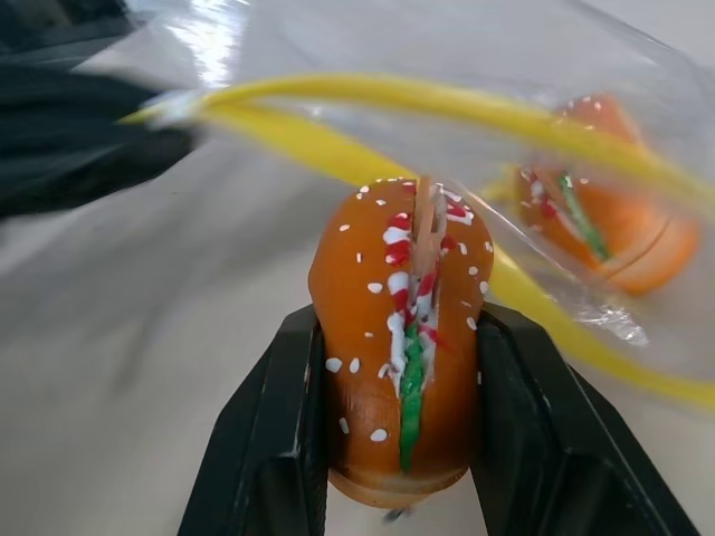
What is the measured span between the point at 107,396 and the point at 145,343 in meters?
0.03

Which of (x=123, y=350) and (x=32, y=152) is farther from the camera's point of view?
(x=123, y=350)

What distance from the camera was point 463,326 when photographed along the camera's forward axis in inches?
2.77

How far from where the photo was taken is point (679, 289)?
0.444ft

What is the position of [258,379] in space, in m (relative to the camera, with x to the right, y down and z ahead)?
(-0.014, 0.016, 0.066)

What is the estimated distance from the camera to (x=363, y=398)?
0.07 m

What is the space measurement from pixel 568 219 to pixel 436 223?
98 mm

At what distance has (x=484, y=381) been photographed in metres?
0.07

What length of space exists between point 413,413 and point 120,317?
187 millimetres

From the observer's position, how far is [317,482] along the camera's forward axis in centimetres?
6.3

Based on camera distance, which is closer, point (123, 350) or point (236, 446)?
point (236, 446)

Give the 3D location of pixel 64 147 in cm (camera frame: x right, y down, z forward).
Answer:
(-6.9, -3.0, 10.5)

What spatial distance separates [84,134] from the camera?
0.11 meters

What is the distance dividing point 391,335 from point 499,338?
1.9cm

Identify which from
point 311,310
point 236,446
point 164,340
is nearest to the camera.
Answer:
point 236,446

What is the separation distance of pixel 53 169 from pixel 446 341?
10.1cm

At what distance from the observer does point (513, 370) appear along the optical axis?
65mm

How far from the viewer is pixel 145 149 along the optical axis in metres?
0.11

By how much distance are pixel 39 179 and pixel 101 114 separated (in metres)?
0.02

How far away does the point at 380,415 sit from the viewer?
65mm

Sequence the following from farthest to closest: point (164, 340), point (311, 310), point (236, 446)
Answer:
point (164, 340) → point (311, 310) → point (236, 446)

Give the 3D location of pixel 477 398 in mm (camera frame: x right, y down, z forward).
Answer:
(20, 20, 70)

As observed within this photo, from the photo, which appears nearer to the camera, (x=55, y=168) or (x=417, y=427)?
(x=417, y=427)
